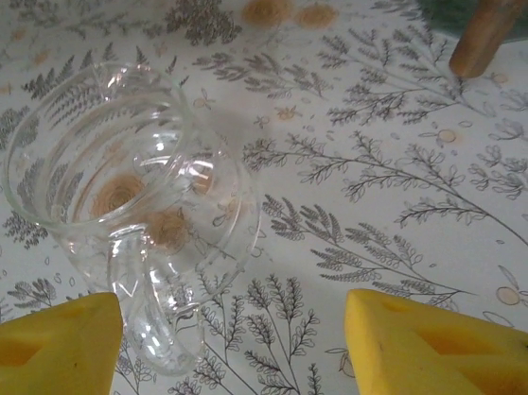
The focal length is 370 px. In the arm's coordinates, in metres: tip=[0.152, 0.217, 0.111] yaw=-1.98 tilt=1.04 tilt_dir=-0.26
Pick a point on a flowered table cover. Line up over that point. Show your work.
Flowered table cover: at (388, 163)
Spot straight below the gripper: (281, 354)
Gap right in the image ≈ 0.071 m
Gap up in the image ≈ 0.096 m
Image right, in the arm's axes = (cos(yaw), sin(yaw)) = (cos(-1.98), sin(-1.98)) = (-0.398, -0.917)
Image up, in the arm's axes = (-sin(yaw), cos(yaw)) = (0.917, -0.398)
Move = gap right × image right + gap up × image up = 0.071 × (-0.398, -0.917) + 0.096 × (0.917, -0.398) = (0.060, -0.103) m
Target = tip + move = (0.152, 0.217) + (0.060, -0.103) = (0.212, 0.114) m
Length of the move = √(0.060² + (-0.103)²) = 0.119 m
Already lined up (within 0.02 m)? 0.119 ≥ 0.02, so no
